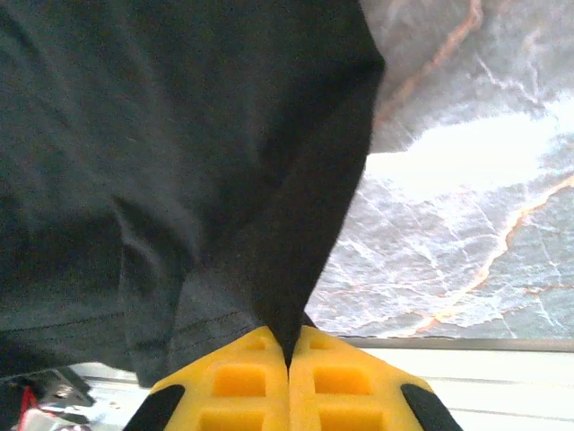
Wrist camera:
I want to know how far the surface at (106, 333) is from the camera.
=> Roughly 9.3 inches.
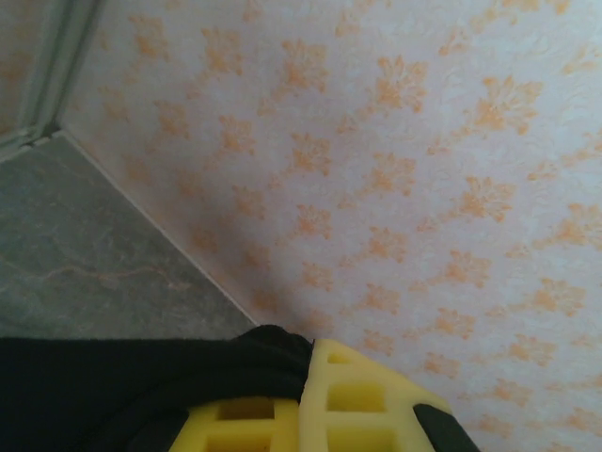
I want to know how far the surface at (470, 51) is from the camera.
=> Roughly 11.8 inches.
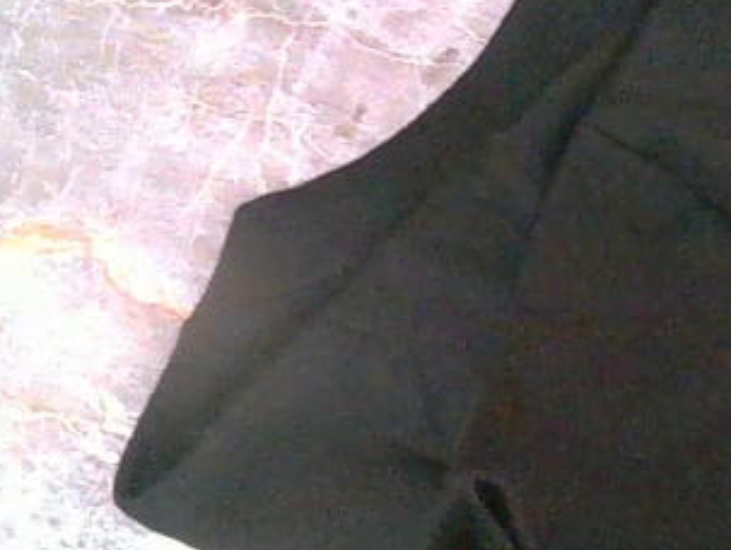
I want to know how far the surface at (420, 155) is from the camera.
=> Roughly 8.5 inches.
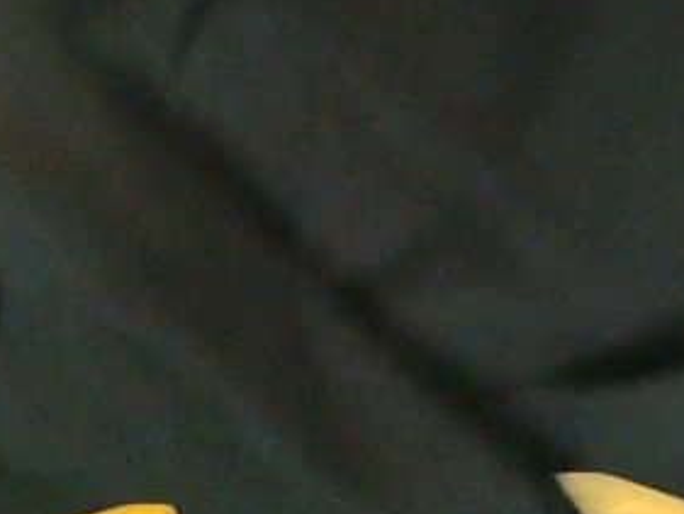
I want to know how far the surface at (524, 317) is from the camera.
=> Roughly 8.4 inches.
